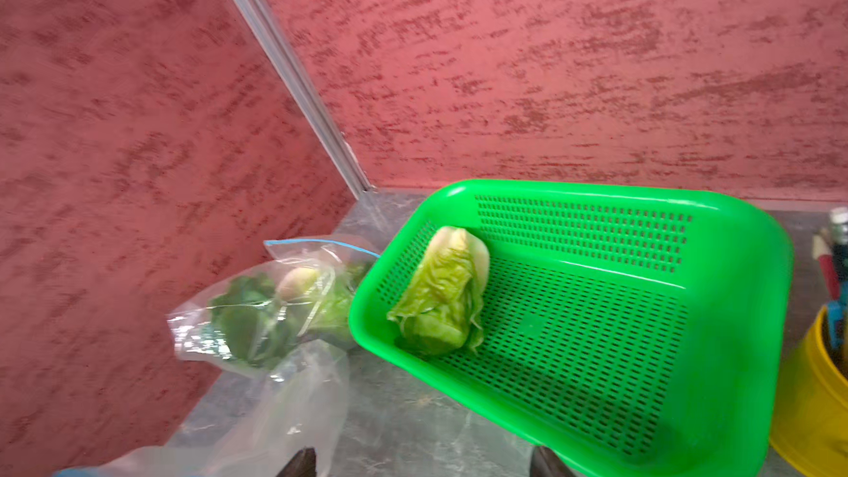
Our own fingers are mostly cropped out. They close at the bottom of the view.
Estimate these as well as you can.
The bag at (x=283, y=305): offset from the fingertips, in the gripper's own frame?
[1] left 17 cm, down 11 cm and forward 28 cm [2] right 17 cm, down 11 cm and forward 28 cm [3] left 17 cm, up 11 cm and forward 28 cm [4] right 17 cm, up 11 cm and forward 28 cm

[1]

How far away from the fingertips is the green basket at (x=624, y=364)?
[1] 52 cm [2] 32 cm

[2]

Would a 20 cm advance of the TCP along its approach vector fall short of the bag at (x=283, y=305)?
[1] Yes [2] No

[1]

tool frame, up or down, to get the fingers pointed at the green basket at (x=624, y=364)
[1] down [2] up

[1]

